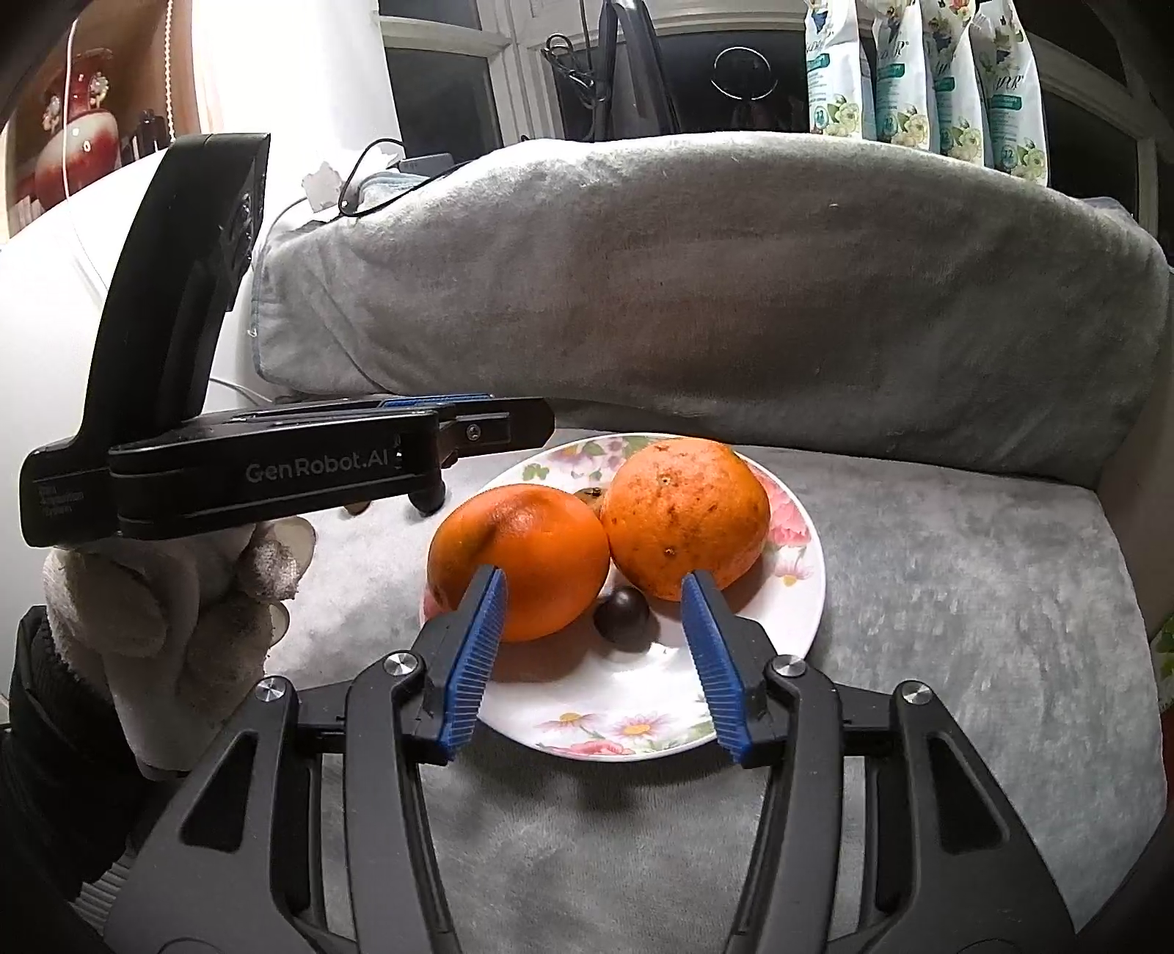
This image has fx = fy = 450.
Not the length, the width: how wide is the small dark fruit @ (621, 617)? Use mm. Return JSON.
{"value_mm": 24}
Find the distance between the small orange fruit @ (548, 541) and the small dark fruit @ (621, 617). Use mm. Return JSON.
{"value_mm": 47}
